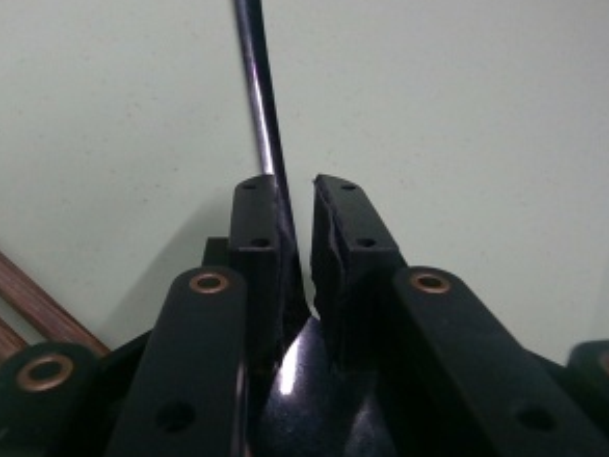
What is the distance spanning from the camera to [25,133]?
10.5 centimetres

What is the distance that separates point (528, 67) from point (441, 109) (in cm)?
6.0

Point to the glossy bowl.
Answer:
(298, 399)

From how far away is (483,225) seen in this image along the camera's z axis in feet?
0.471

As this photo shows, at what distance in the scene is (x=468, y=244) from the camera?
13.8cm

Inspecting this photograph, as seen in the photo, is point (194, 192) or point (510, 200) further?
point (510, 200)

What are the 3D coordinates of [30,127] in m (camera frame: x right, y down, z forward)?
(-0.068, -0.025, 0.106)

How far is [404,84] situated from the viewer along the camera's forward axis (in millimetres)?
162

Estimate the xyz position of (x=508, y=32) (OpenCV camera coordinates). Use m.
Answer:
(0.087, -0.085, 0.203)

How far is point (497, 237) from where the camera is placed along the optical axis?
0.469ft

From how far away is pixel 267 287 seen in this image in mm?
81

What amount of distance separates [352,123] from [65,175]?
0.085 metres

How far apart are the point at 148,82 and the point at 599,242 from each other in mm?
153

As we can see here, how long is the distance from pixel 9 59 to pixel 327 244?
0.096m

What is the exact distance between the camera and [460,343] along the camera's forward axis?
64 millimetres

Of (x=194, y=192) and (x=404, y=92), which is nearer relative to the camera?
(x=194, y=192)

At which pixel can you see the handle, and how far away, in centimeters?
(254, 79), 13.9 centimeters

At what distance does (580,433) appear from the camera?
51 millimetres

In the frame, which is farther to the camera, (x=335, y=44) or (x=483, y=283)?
(x=335, y=44)
